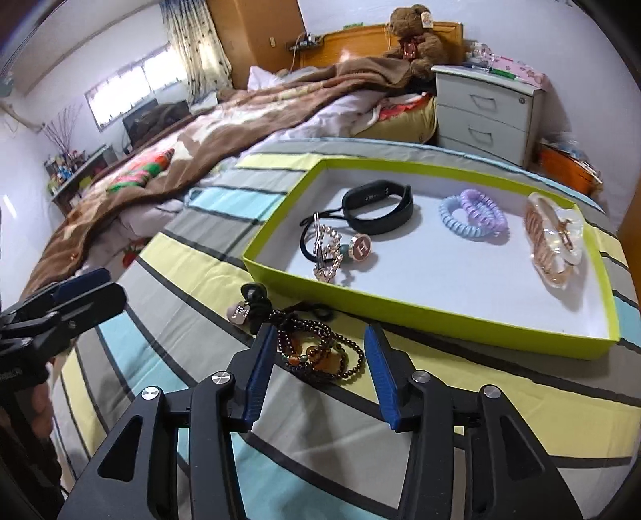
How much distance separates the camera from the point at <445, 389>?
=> 6.8 cm
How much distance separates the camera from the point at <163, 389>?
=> 14.2 cm
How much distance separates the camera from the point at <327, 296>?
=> 14.6 cm
